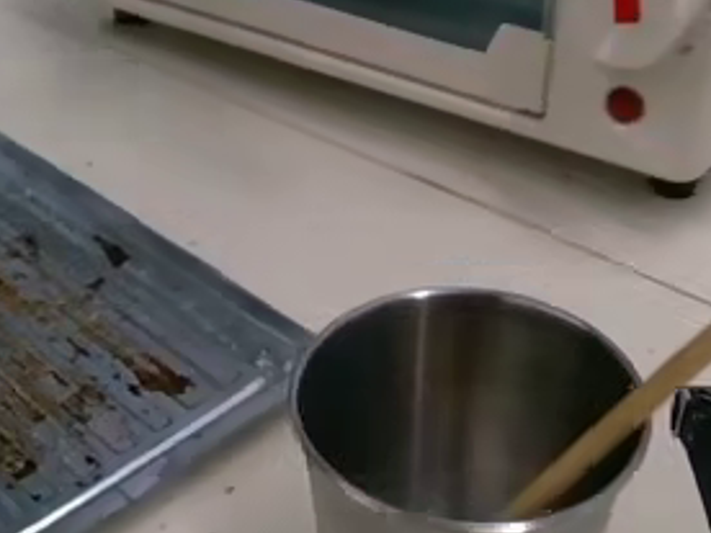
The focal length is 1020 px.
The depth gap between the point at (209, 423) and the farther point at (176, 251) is 7 cm.
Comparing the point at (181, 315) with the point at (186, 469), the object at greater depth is the point at (181, 315).
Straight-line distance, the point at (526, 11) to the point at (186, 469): 21 cm.
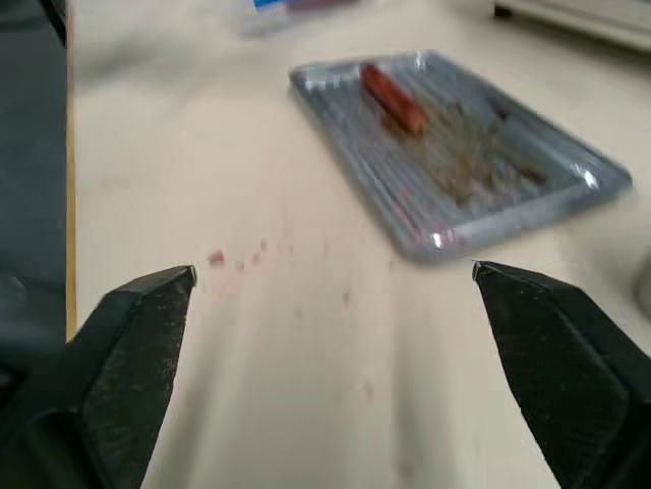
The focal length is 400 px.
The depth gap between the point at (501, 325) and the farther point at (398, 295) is 10 cm.
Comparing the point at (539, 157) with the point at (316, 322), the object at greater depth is the point at (539, 157).
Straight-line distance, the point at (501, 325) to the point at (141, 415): 8 cm.
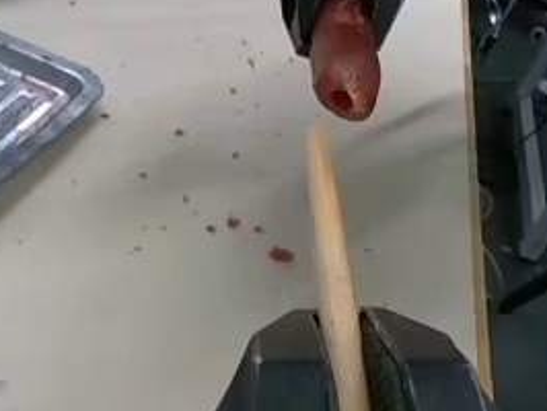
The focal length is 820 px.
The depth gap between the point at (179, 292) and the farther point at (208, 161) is 6 cm.
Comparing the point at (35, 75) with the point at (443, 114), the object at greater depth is the point at (443, 114).
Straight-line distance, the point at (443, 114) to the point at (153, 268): 19 cm.
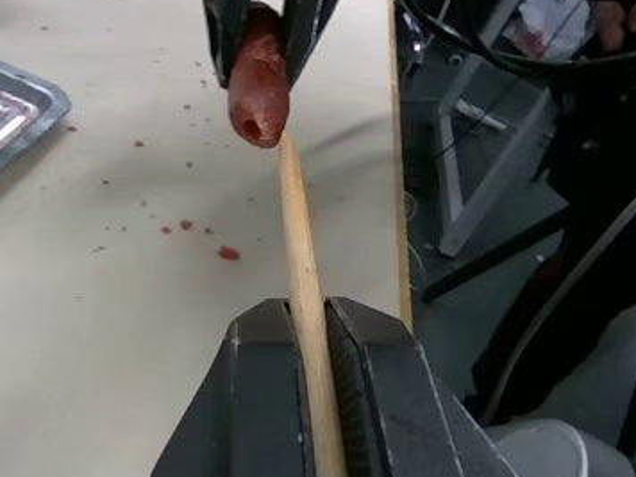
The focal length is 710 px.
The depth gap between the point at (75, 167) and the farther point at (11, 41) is 5 cm.
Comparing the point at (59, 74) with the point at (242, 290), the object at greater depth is the point at (59, 74).
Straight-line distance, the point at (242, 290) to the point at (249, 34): 9 cm.
